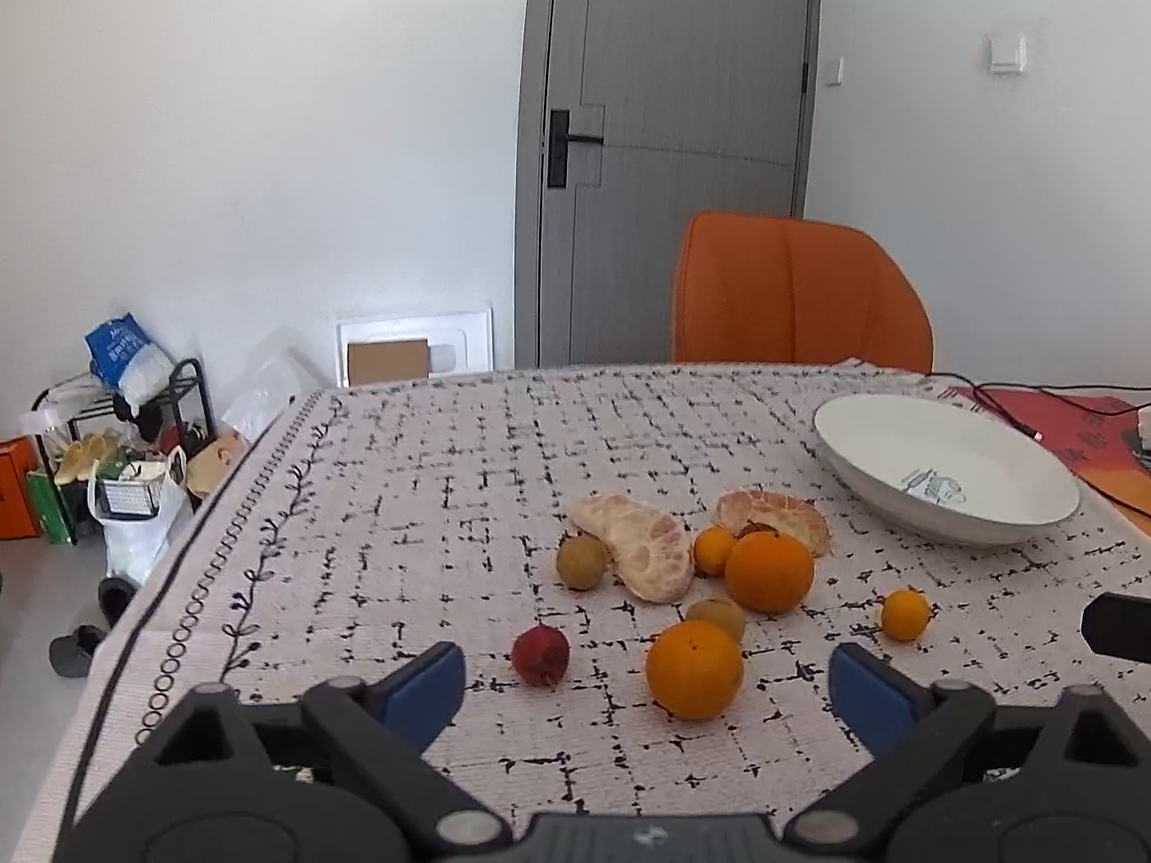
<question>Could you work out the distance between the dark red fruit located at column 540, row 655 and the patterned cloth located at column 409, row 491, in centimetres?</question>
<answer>18.5 cm</answer>
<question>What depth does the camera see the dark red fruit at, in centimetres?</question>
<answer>23.5 cm</answer>
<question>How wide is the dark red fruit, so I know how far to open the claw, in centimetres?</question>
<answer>2.4 cm</answer>
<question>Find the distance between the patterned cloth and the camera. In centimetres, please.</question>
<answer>36.8 cm</answer>
